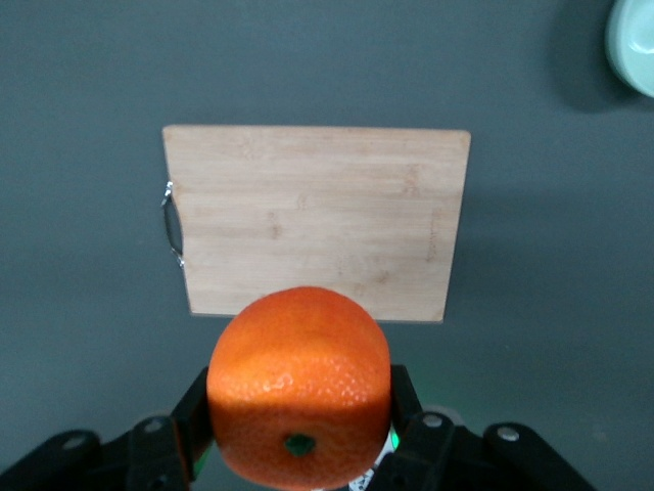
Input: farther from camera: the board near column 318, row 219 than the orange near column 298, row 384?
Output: Yes.
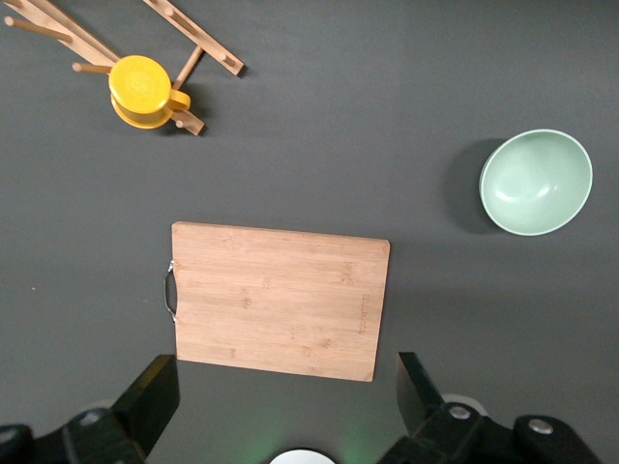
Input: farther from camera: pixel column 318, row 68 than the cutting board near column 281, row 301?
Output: No.
